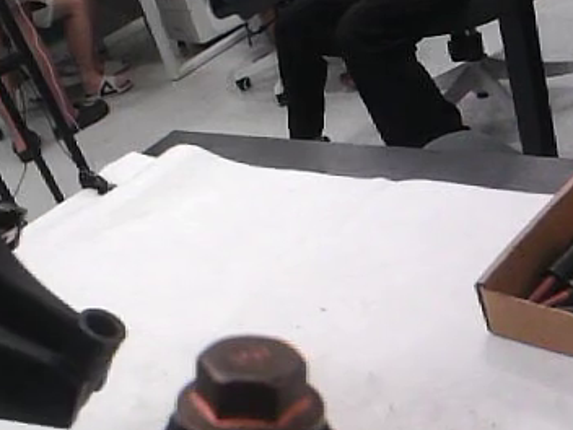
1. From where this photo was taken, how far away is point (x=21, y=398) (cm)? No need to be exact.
approximately 26 centimetres
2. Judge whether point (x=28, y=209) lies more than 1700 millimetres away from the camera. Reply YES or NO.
YES
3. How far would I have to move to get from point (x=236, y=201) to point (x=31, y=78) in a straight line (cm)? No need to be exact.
approximately 160 centimetres
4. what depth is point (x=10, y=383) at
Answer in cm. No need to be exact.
approximately 25 centimetres
